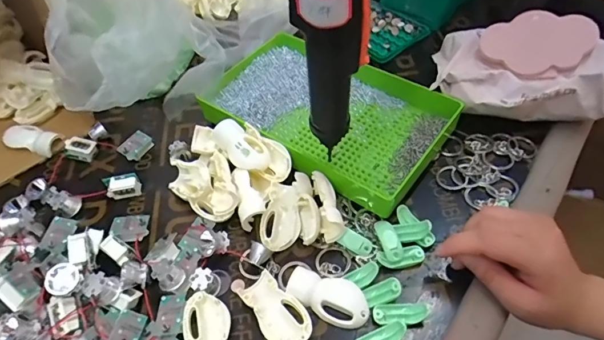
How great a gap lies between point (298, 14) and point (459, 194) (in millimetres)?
235

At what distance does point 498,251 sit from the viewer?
299mm

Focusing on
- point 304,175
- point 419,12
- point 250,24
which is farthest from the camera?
point 419,12

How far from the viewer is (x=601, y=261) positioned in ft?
3.147

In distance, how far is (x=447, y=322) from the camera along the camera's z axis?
1.061 ft

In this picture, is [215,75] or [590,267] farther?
[590,267]

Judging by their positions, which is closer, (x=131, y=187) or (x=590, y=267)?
(x=131, y=187)

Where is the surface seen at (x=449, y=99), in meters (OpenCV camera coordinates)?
(0.149, -0.072, 0.422)

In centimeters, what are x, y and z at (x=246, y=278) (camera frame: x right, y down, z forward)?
(-4.7, 9.1, 35.7)

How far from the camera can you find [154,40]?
40.8cm

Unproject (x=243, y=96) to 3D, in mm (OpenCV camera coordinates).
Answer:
(-65, -82, 466)

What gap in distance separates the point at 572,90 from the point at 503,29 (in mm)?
103

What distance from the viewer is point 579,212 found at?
0.884 meters

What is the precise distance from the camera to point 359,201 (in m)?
0.389

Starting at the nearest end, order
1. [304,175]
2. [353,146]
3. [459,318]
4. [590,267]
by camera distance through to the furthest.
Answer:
[459,318] < [304,175] < [353,146] < [590,267]

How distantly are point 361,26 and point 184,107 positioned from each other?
29.2cm

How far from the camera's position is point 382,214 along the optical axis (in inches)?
14.74

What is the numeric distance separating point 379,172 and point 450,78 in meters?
0.119

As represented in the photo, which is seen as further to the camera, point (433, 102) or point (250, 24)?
point (250, 24)

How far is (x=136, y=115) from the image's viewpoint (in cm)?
50.3

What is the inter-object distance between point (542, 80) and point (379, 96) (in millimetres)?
160

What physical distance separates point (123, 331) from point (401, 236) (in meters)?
0.228

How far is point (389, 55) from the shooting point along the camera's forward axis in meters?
0.522
